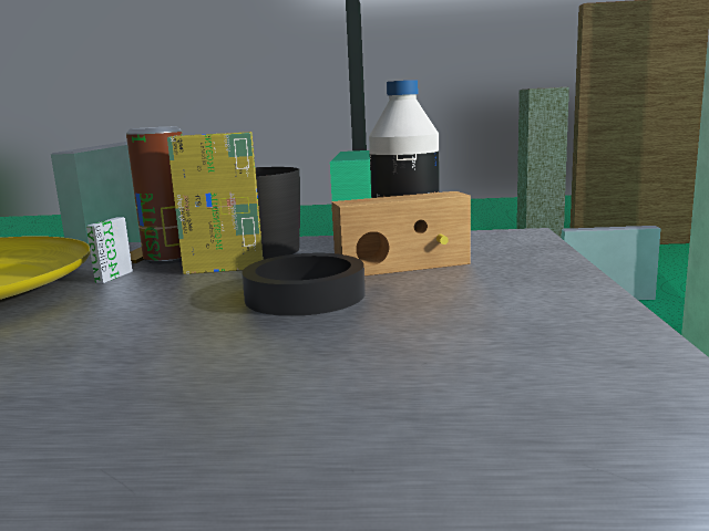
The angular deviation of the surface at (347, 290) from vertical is 0°.
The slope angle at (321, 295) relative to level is 90°.
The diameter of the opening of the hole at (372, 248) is 3.0 cm.
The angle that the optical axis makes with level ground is 15°.
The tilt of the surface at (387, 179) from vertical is 0°.
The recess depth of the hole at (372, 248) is 2.8 cm.
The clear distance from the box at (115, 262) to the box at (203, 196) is 5.2 cm.
